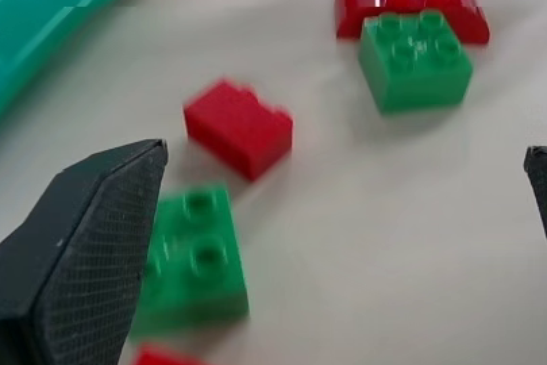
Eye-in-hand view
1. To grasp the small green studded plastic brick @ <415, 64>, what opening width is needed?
3.9 cm.
